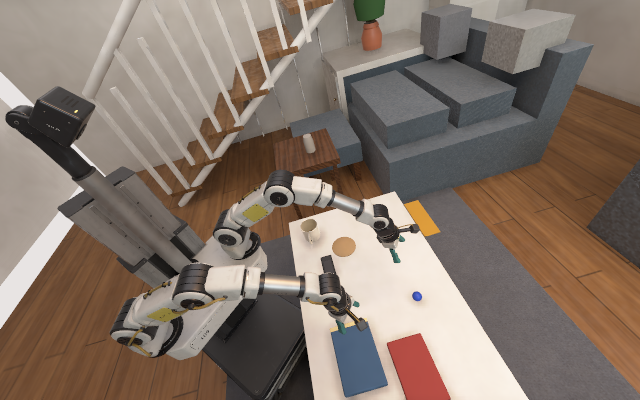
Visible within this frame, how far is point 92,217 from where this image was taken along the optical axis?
0.701 metres

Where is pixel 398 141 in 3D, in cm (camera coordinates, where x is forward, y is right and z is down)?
(179.4, 54.4, -40.6)

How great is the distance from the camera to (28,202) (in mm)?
2717

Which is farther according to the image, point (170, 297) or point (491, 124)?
point (491, 124)

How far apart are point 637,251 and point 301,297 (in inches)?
71.47

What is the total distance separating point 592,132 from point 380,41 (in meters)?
1.924

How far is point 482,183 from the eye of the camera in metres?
1.969

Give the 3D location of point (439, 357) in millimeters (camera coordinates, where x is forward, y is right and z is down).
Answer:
(891, 411, 542)

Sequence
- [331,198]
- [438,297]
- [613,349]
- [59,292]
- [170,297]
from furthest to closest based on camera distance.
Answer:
[59,292] → [613,349] → [438,297] → [331,198] → [170,297]

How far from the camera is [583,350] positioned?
45.12 inches

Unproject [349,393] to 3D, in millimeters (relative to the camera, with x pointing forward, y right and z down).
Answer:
(851, 97, 636)

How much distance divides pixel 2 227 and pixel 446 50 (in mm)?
4298

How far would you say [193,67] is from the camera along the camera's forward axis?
2.664m

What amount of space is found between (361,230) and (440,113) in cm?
100.3

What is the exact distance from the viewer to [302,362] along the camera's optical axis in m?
1.346

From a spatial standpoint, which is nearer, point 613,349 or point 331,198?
point 331,198

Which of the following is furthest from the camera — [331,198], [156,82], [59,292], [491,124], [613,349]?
[156,82]

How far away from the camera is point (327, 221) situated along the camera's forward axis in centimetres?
143.8

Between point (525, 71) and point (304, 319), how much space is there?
80.28 inches

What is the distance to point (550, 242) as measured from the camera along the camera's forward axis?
60.63 inches

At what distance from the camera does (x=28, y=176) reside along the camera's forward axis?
279.1cm

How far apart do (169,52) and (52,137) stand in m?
2.584

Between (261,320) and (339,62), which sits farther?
(339,62)
